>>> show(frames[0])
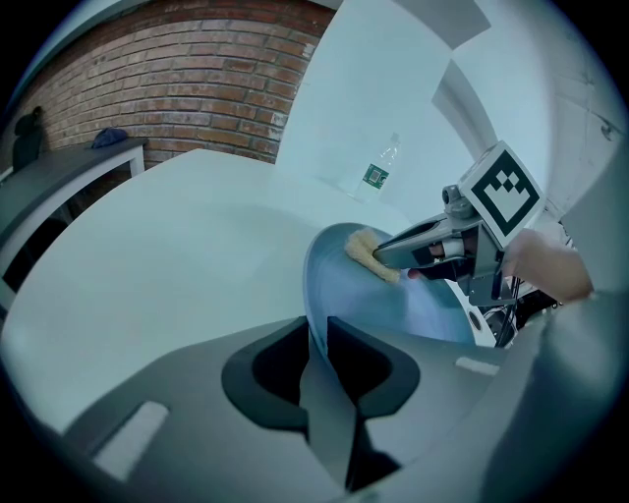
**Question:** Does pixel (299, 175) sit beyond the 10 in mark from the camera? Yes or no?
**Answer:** Yes

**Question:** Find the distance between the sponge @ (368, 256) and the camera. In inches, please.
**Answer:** 7.3

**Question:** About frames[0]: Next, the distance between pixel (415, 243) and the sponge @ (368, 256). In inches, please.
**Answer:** 2.4

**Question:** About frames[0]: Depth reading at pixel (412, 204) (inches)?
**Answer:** 22.4

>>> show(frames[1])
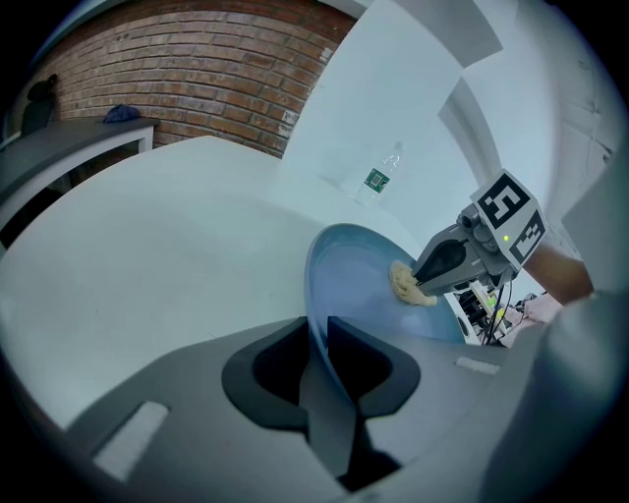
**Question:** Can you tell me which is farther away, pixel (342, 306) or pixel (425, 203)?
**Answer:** pixel (425, 203)

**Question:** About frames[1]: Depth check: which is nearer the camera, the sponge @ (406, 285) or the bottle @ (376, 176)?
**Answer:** sponge

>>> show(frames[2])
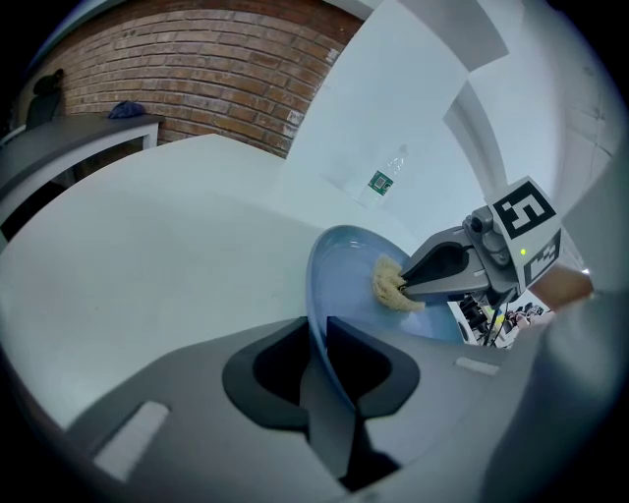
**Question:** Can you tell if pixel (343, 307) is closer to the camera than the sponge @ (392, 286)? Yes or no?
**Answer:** Yes

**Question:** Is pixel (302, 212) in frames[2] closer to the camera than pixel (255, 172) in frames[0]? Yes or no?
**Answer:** Yes

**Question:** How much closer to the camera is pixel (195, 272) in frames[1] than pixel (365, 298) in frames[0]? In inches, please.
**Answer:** 2.5

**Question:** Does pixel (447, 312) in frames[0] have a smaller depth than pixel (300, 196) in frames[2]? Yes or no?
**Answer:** Yes

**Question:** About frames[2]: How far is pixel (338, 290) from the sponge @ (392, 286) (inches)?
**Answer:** 2.8

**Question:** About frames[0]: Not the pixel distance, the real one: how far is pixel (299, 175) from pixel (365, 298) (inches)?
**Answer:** 16.0

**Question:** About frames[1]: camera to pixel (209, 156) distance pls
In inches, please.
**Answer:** 9.3

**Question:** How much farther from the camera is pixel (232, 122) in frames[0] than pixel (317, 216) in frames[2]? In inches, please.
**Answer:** 6.6

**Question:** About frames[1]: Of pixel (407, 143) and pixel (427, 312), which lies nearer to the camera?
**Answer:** pixel (427, 312)

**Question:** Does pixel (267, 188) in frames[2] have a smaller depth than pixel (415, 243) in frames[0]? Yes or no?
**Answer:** No

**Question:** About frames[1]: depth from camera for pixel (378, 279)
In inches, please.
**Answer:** 7.0

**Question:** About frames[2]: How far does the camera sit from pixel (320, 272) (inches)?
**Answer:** 5.6

